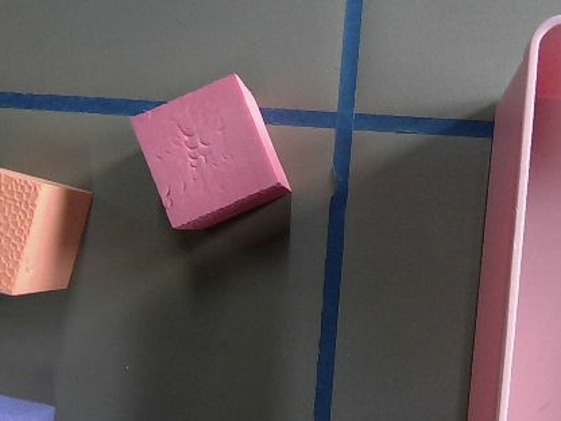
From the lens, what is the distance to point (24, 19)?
399 mm

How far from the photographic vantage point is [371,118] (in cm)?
37.0

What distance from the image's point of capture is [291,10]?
0.379 metres

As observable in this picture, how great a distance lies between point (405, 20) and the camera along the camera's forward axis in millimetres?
370

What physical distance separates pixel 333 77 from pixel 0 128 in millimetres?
208

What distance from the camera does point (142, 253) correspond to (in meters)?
0.383

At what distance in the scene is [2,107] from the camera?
0.399 metres

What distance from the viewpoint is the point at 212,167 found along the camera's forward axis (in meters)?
0.321

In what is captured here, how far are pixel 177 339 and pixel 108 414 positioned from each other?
62 millimetres

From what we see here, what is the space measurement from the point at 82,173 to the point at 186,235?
0.075 metres

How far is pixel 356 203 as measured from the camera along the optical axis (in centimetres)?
36.9

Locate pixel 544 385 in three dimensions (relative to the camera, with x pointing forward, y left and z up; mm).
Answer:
(348, -151, -100)

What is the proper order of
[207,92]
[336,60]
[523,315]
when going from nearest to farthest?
[207,92], [523,315], [336,60]

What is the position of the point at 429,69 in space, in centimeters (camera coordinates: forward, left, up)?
(36.7, -8.8, 8.4)

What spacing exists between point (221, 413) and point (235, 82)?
0.636 feet

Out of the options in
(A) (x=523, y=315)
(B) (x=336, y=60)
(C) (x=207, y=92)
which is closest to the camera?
(C) (x=207, y=92)

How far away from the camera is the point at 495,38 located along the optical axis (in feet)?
1.191

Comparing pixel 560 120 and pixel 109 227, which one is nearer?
pixel 560 120

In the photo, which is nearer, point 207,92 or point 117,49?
point 207,92

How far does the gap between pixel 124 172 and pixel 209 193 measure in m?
0.090

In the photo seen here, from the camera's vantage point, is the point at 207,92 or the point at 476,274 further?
the point at 476,274

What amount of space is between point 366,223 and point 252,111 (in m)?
0.095

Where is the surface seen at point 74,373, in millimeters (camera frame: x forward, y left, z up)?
(385, 125, -99)
